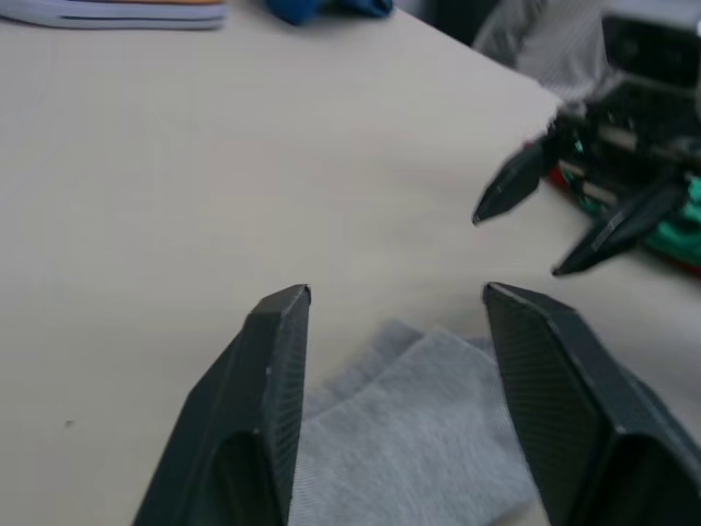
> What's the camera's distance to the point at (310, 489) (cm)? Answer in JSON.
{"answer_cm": 16.8}
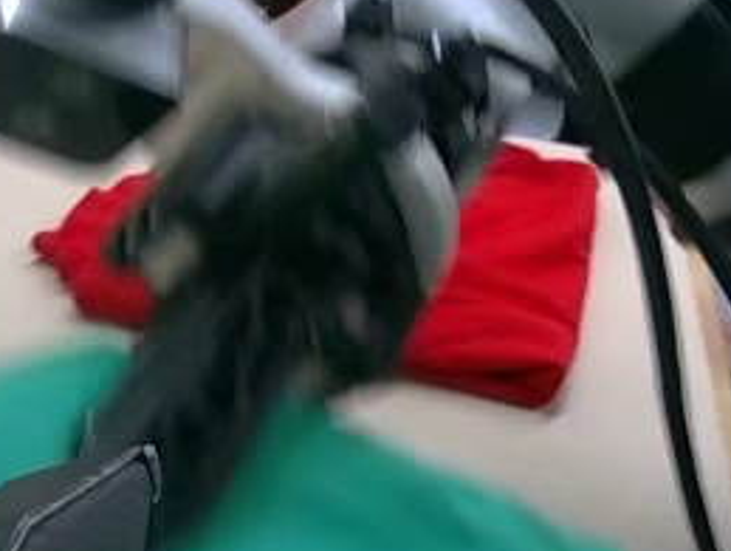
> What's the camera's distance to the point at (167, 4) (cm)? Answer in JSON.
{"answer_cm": 23.3}
